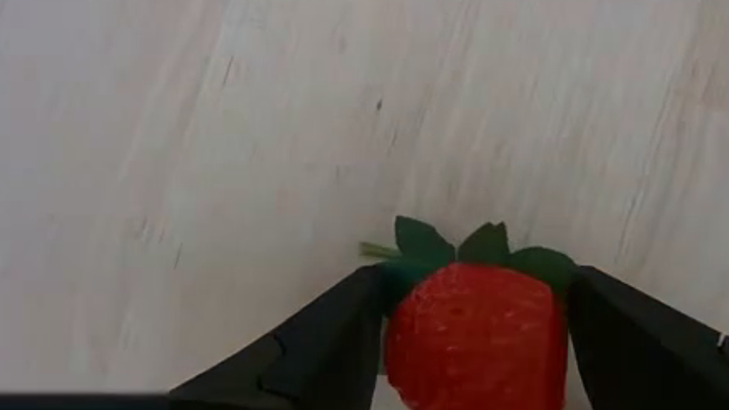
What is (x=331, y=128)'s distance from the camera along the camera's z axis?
0.350ft

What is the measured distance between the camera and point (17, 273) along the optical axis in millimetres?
110

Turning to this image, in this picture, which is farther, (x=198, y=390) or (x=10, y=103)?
(x=10, y=103)

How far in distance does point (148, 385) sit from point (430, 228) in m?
0.06

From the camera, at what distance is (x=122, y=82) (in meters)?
0.11

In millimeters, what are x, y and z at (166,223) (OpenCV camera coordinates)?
(-38, 4, 108)

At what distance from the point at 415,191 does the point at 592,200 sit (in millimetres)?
35

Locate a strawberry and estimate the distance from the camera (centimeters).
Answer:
[479, 364], 8.5 centimeters

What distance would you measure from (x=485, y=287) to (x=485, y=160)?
0.091 feet

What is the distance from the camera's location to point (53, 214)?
11.0 centimetres

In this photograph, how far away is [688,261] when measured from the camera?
10.0 cm

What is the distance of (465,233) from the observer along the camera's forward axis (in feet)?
0.34

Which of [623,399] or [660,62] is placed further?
[660,62]

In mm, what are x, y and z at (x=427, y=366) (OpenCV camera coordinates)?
(10, 26, 87)

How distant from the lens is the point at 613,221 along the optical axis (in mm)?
101

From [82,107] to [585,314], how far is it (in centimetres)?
10.3

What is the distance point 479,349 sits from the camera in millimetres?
85

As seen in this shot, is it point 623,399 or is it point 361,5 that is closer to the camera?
point 623,399
